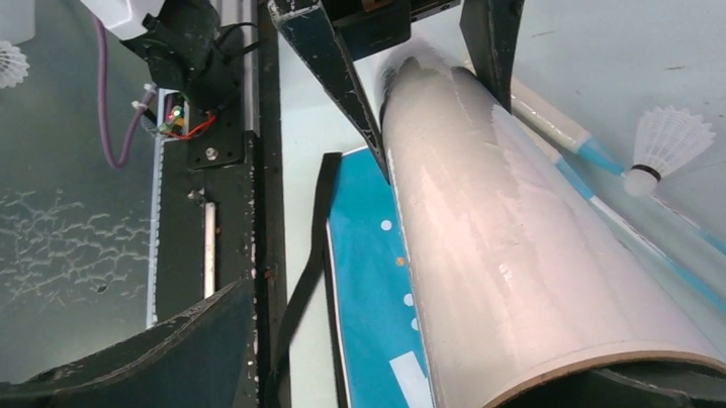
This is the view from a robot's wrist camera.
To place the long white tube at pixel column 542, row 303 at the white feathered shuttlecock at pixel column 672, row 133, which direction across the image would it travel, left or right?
Right.
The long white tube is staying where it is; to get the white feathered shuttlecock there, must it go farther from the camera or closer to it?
Closer.
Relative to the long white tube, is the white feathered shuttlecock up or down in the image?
Up.
